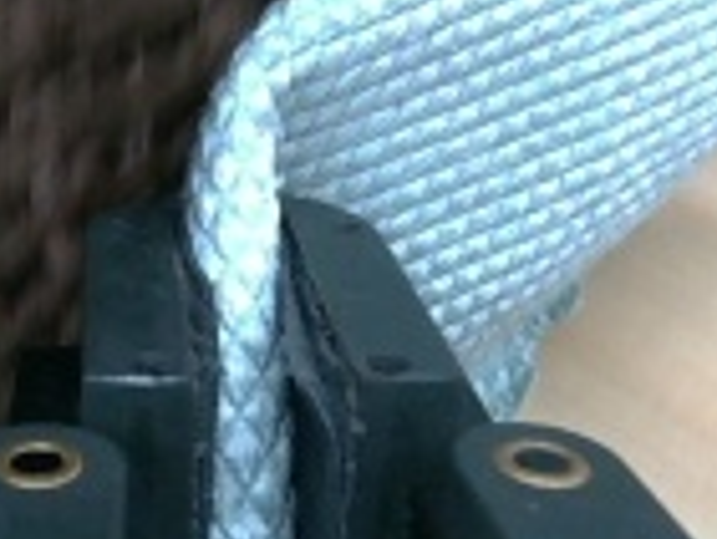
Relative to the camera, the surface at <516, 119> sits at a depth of 4.7 inches.
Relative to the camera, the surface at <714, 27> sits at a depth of 5.0 inches.
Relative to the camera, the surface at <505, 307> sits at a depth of 5.1 inches.
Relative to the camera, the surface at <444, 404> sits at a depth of 3.0 inches.
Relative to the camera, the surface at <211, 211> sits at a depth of 3.7 inches.
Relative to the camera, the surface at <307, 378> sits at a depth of 3.4 inches.
